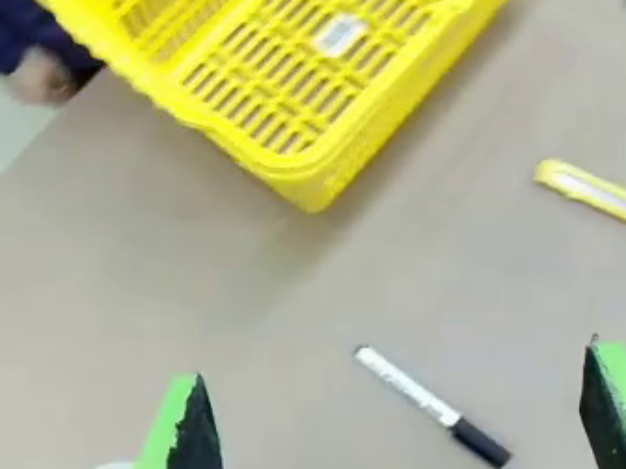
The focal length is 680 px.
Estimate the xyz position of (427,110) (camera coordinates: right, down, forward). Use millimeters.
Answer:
(95, -103, 548)

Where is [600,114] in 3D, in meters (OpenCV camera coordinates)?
(0.246, -0.100, 0.534)

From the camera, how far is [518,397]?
0.48m

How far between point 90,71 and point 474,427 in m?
0.65

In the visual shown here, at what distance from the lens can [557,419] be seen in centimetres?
46.9

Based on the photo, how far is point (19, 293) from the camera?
53.1 centimetres

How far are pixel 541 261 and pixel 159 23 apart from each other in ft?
1.19

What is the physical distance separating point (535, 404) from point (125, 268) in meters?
0.34

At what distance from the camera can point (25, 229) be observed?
548 millimetres

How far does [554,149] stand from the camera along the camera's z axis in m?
0.53

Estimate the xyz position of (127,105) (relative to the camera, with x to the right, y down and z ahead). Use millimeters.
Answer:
(-165, -112, 574)

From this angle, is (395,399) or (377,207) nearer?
(395,399)

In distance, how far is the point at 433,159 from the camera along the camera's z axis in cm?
53.6

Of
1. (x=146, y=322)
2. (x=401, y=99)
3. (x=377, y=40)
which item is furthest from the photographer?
(x=377, y=40)

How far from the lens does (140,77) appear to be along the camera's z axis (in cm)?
35.8

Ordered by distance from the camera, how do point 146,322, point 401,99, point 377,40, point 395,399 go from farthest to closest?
point 377,40 > point 146,322 > point 395,399 > point 401,99

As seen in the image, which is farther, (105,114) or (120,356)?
(105,114)

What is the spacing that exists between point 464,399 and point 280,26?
35.1 cm

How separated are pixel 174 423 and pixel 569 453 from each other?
1.374 feet

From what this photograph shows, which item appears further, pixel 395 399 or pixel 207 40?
pixel 207 40

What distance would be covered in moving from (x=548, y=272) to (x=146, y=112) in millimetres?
362

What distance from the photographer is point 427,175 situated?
532 millimetres

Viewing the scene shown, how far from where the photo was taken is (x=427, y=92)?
540 millimetres
